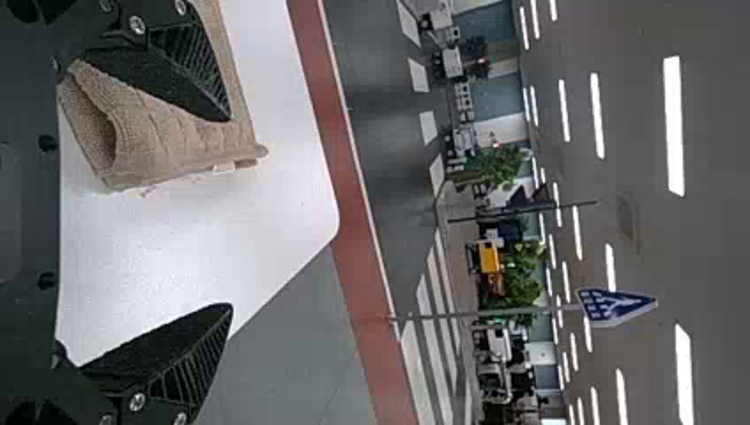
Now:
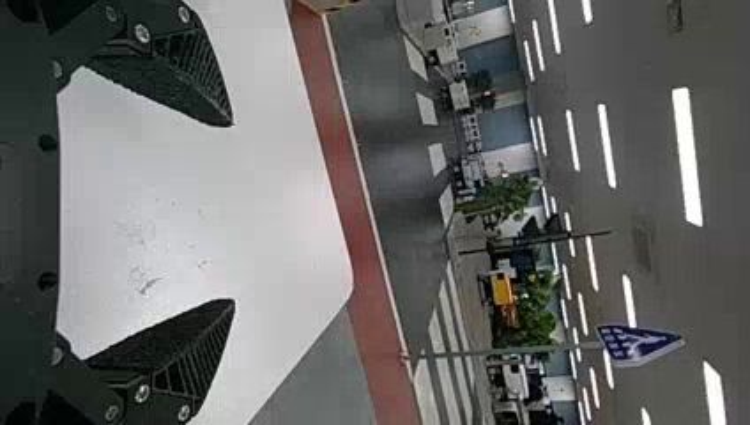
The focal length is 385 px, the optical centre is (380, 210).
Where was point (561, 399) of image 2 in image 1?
[542, 363]
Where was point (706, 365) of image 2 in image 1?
[678, 328]
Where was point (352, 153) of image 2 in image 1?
[344, 119]
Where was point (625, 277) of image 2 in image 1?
[608, 246]
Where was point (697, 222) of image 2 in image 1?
[679, 192]
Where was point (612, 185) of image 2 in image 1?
[601, 155]
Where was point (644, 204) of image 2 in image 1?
[630, 175]
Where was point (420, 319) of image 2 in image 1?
[408, 284]
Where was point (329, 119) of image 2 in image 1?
[320, 83]
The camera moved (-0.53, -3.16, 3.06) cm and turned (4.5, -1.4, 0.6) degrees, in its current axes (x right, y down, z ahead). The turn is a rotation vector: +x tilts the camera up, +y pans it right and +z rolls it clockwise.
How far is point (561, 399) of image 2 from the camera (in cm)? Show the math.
In image 1: (542, 363)
Lens distortion: small
Corrected for the turn = (542, 363) rotated by (-4.5, 1.4, -0.6) degrees = (561, 399)
Disparity in x = 561 - 561 = 0 px, too small to triangulate
Depth by eye ≈ 1250.1 cm
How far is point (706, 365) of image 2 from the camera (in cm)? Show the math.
In image 1: (678, 328)
Lens distortion: small
Corrected for the turn = (678, 328) rotated by (-4.5, 1.4, -0.6) degrees = (703, 361)
Disparity in y = 361 - 365 = -4 px, too small to triangulate
Depth by eye ≈ 381.6 cm
